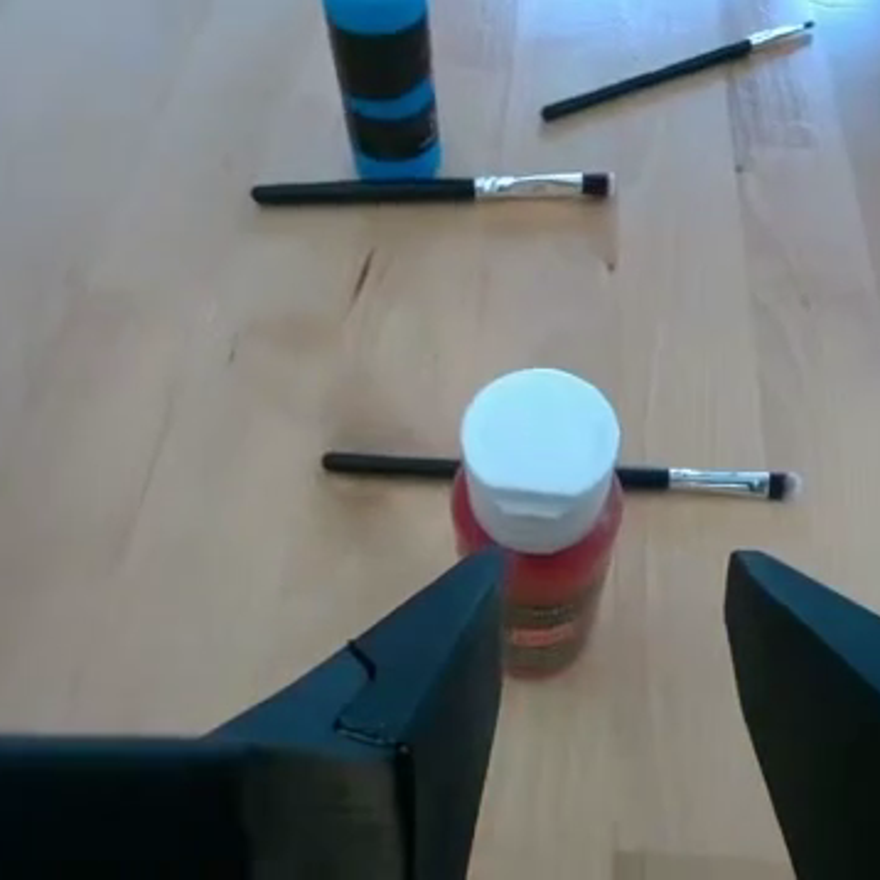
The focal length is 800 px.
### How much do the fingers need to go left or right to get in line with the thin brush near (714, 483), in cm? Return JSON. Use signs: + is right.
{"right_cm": 4.2}

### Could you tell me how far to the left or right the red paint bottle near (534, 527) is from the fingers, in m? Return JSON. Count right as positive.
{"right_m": -0.011}

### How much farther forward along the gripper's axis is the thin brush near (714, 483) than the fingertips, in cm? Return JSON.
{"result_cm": 12.6}

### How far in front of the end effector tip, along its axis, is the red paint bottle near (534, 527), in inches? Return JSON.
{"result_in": 1.0}

